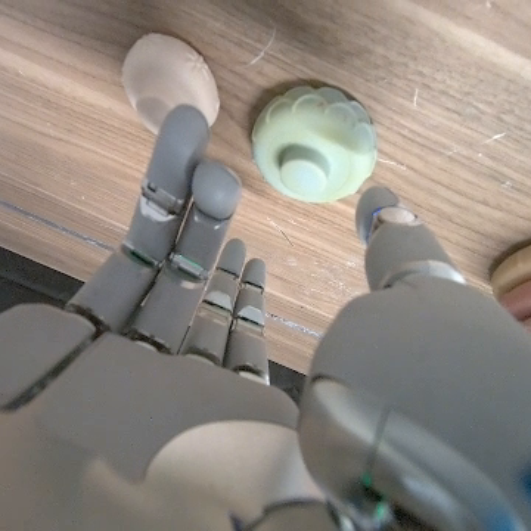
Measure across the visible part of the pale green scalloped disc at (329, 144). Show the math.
True size ≈ 6.1 cm
Endpoints: (251, 144), (376, 144)
Size in pixels = 376 - 251 = 125 px
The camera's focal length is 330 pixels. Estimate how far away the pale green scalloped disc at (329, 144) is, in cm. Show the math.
Distance = focal length · true size / size in pixels = 330 · 6.1 / 125 = 16.1 cm
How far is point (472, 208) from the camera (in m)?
0.182
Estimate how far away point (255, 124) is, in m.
0.170
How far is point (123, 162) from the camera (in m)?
0.261
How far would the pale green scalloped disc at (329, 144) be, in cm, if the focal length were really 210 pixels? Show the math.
Distance = focal length · true size / size in pixels = 210 · 6.1 / 125 = 10.2 cm
